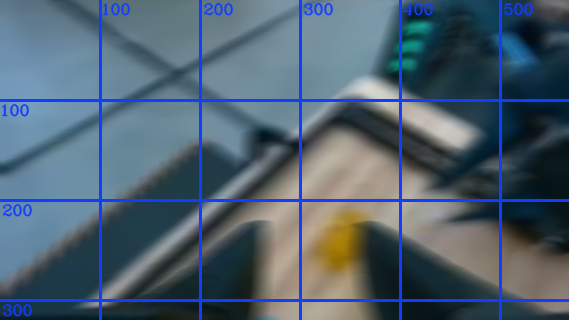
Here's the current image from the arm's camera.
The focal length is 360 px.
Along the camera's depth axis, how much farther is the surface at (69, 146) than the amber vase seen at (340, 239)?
1.26 meters
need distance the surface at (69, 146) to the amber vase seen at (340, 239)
1.71 meters
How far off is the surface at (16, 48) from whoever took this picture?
2.24 meters
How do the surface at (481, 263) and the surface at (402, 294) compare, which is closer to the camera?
The surface at (402, 294)
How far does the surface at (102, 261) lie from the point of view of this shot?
1.35 meters
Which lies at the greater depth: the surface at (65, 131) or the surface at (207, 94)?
The surface at (207, 94)
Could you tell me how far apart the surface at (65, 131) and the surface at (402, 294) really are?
2.09 meters
